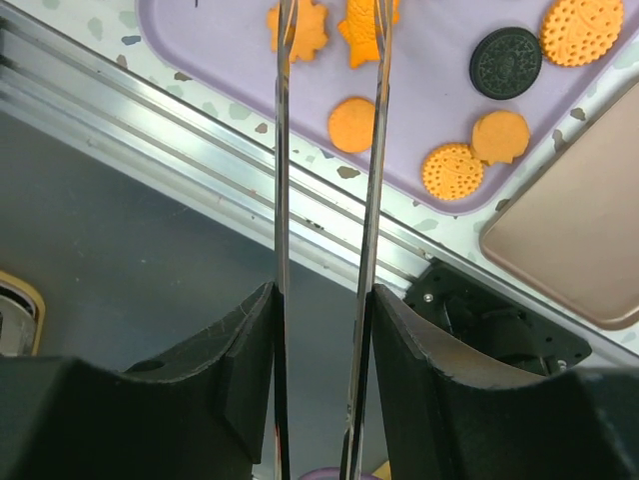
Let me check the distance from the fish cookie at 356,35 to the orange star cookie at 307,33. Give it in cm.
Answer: 3.5 cm.
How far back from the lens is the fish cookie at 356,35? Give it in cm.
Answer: 26.7 cm.
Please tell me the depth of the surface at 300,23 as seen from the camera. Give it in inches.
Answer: 10.6 in.
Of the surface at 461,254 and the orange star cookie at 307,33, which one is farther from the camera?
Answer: The surface at 461,254.
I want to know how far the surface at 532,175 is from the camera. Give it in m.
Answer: 0.320 m.
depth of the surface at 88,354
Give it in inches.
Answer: 20.2 in.
